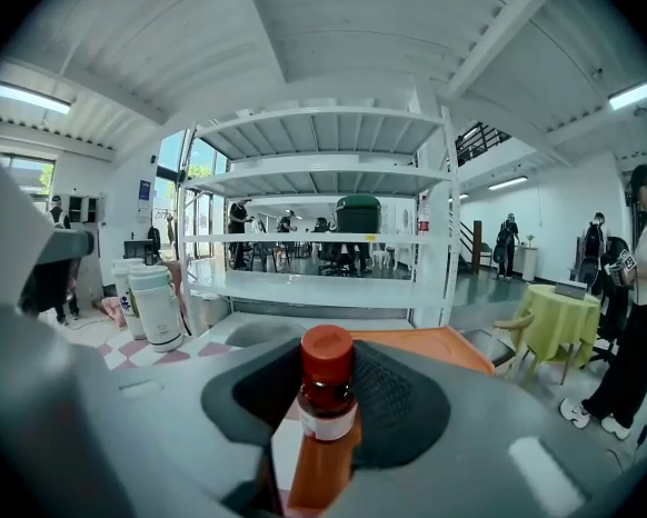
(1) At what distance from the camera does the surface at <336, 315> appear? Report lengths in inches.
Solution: 69.9 inches
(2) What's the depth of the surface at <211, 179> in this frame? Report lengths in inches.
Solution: 39.0 inches
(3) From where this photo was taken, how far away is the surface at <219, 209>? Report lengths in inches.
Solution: 247.2 inches
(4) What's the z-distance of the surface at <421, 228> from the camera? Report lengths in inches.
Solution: 44.4 inches
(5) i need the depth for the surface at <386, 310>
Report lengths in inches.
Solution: 66.1 inches
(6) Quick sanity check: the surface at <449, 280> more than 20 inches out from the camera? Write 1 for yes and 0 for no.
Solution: 1
